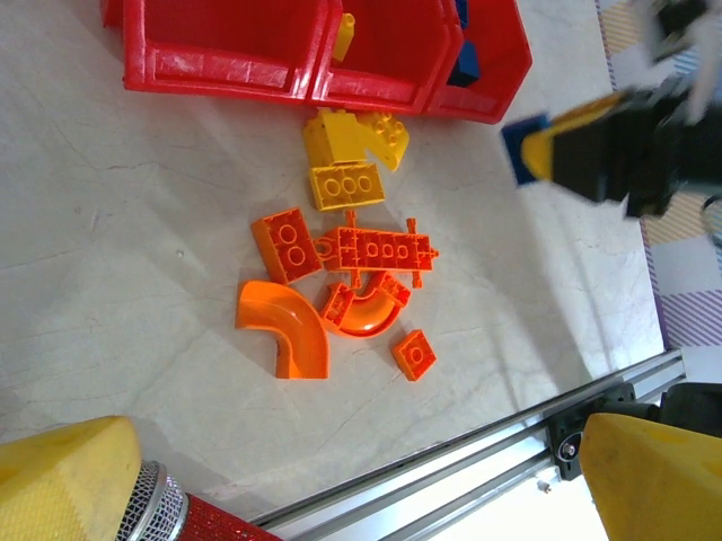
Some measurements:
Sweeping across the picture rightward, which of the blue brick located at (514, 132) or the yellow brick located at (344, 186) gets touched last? the blue brick
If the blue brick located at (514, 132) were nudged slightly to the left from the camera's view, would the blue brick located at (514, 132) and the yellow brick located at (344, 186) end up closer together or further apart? closer together
